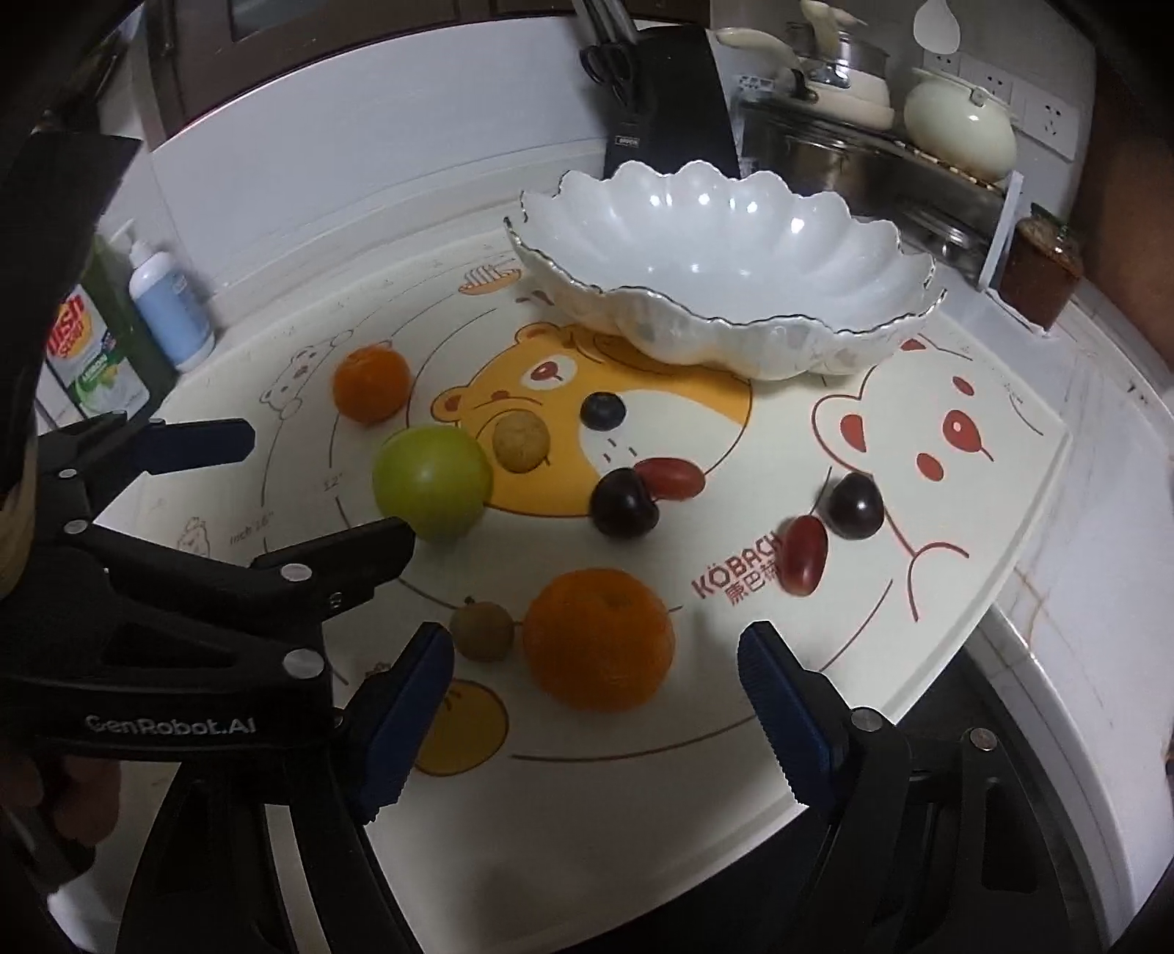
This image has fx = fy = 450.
**Question:** To wedge a folded napkin into the gap between the dimpled orange at x=596, y=634 and the round orange citrus fruit at x=373, y=379, which side of the round orange citrus fruit at x=373, y=379 should it go against, from the camera's view: left or right?
[A] left
[B] right
**Answer:** B

**Question:** Adding atmospheric haze in post, where far objects fade toward gray, which of the round orange citrus fruit at x=373, y=379 or the dimpled orange at x=596, y=634 would keep more of its original color?
[A] the dimpled orange
[B] the round orange citrus fruit
**Answer:** A

**Question:** Dragging both straight at the camera, does the dimpled orange at x=596, y=634 reach it before the round orange citrus fruit at x=373, y=379?
[A] yes
[B] no
**Answer:** A

**Question:** Which would be the incorrect pick if the instruction was 'take the one on the left in this view', the round orange citrus fruit at x=373, y=379 or the dimpled orange at x=596, y=634?
[A] the round orange citrus fruit
[B] the dimpled orange
**Answer:** B

